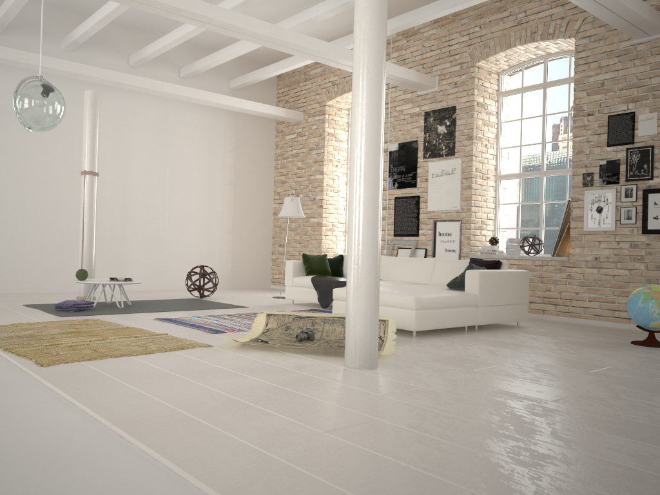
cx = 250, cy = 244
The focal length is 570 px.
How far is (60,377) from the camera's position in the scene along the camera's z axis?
358 centimetres

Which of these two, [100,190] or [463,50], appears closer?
[463,50]

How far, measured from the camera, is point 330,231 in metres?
11.4

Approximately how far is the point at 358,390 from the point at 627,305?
3843 millimetres

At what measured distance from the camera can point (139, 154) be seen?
1060cm

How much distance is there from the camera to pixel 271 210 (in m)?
12.5

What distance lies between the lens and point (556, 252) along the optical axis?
25.0 feet

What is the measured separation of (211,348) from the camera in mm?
4771

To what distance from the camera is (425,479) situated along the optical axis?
213 centimetres

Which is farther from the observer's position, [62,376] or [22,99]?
[22,99]

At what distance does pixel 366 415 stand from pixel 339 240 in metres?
8.71

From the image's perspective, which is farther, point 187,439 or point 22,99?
point 22,99

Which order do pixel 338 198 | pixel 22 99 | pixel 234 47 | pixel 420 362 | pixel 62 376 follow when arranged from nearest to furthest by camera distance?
1. pixel 62 376
2. pixel 420 362
3. pixel 22 99
4. pixel 234 47
5. pixel 338 198

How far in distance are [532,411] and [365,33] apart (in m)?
2.70

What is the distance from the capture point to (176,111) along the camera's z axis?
11.0m

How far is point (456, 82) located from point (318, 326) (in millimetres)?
5394

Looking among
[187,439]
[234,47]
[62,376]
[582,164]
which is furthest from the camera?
[234,47]

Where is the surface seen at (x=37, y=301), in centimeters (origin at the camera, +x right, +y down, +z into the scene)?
(-303, 81, 817)

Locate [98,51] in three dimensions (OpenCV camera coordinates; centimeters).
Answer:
(-268, -340, 1010)

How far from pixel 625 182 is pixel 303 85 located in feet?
21.1

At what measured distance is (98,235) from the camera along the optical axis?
10.1 metres

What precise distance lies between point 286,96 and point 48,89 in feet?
24.5

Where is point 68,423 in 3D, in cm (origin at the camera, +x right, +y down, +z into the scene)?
(-87, 85, 274)
